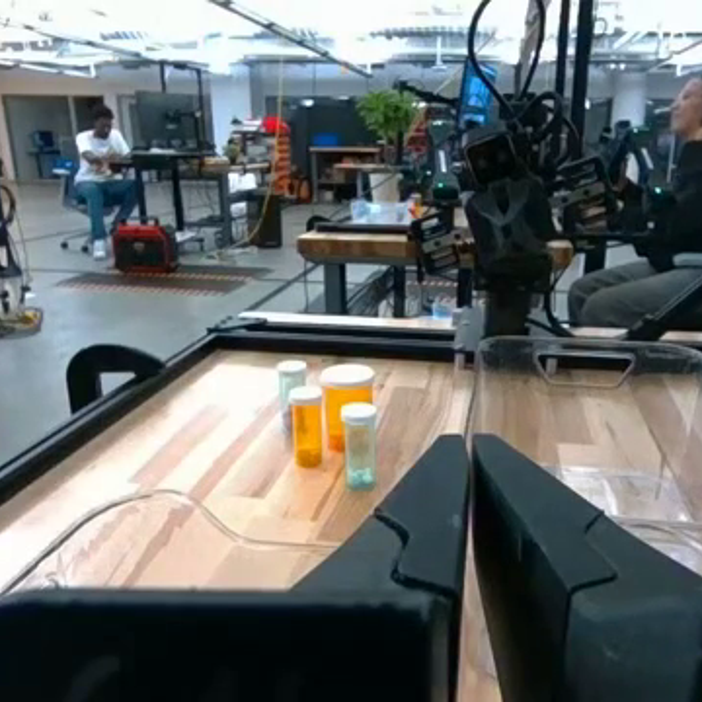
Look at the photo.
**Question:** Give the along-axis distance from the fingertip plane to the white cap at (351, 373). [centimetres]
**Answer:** The white cap at (351, 373): 39.0 centimetres.

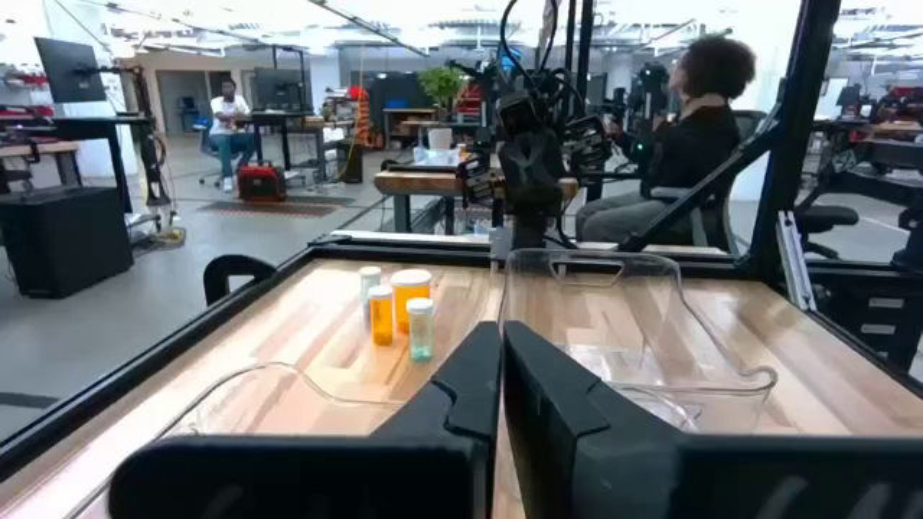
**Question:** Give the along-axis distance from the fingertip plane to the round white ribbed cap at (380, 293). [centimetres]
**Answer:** The round white ribbed cap at (380, 293): 36.4 centimetres.

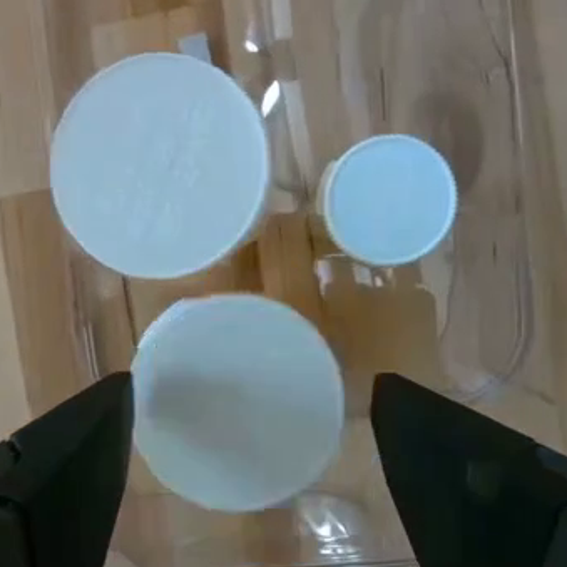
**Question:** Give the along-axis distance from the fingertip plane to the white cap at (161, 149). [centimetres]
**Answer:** The white cap at (161, 149): 0.9 centimetres.

